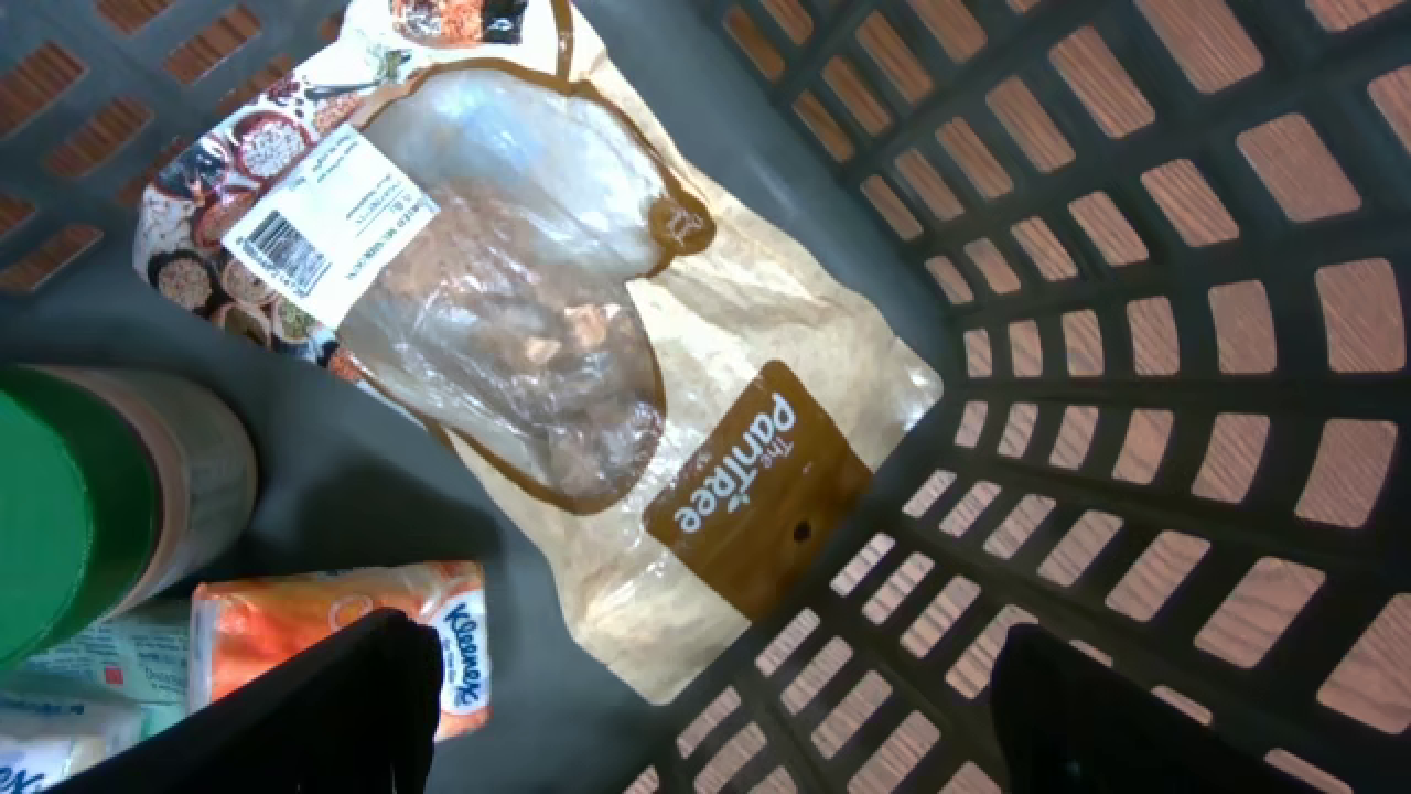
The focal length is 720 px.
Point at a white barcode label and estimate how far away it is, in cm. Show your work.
Position in the image: (340, 217)
Edges: (274, 288), (388, 159)
Size in pixels = √((388 - 274)² + (288 - 159)²) = 172 px
True size ≈ 4.9 cm
Depth = focal length · true size / size in pixels = 720 · 4.9 / 172 = 20.5 cm
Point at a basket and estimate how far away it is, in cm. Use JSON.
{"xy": [1118, 162], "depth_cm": 16.3}
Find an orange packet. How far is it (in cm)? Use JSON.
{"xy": [261, 618], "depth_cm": 18.3}
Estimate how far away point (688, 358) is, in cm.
22.4
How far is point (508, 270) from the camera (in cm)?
21.5
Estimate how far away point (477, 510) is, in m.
0.24
